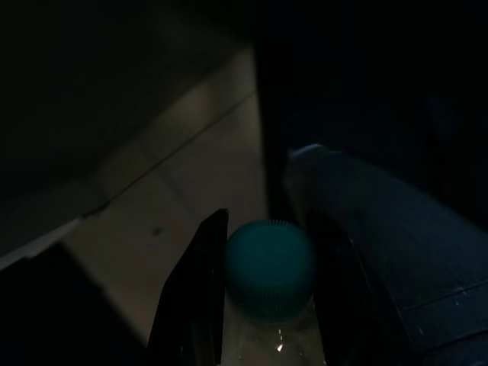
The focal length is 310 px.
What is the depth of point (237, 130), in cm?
60.9
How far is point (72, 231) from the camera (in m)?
0.68
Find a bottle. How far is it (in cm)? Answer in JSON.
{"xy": [270, 319], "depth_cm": 8.5}
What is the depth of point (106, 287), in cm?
70.1
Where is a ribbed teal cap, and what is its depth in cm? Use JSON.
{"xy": [270, 257], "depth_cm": 8.3}
